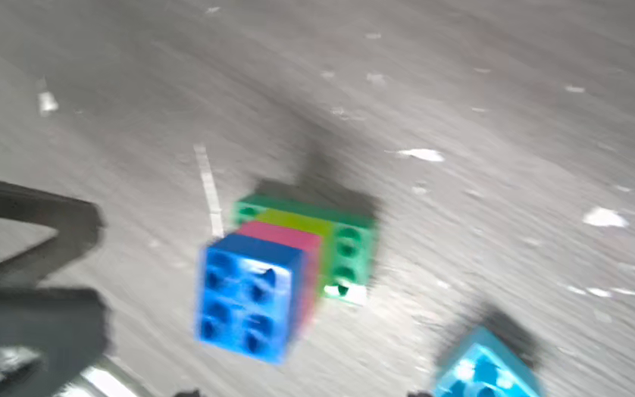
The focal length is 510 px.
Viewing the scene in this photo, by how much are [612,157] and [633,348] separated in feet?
0.236

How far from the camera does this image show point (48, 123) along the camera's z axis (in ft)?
0.922

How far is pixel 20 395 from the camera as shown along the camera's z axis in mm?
129

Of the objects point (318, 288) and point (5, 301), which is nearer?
point (5, 301)

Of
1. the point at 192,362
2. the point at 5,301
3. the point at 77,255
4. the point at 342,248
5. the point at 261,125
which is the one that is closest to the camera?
the point at 5,301

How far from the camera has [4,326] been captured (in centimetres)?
12.2

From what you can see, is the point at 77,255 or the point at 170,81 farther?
the point at 170,81

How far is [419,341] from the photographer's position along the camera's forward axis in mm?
240

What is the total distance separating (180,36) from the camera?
0.247 metres

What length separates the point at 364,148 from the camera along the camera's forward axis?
0.231 m

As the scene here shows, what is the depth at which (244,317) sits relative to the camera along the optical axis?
17.8 centimetres

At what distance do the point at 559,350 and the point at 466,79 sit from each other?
11.2 centimetres

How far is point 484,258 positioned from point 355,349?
7.3 cm

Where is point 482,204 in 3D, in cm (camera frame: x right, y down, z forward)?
(7.0, 0.1, 22.0)

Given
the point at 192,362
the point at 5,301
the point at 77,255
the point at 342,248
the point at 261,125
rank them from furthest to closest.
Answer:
the point at 192,362 → the point at 261,125 → the point at 342,248 → the point at 77,255 → the point at 5,301

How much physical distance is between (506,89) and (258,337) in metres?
0.134

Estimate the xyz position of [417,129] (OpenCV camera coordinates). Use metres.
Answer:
(0.044, -0.029, 0.222)

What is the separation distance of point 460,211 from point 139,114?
0.167 metres

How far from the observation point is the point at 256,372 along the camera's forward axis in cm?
26.9

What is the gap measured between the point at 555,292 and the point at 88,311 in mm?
179

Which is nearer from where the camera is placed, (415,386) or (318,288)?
(318,288)

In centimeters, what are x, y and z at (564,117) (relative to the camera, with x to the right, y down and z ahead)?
(9.9, -3.1, 20.4)

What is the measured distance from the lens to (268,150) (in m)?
0.245
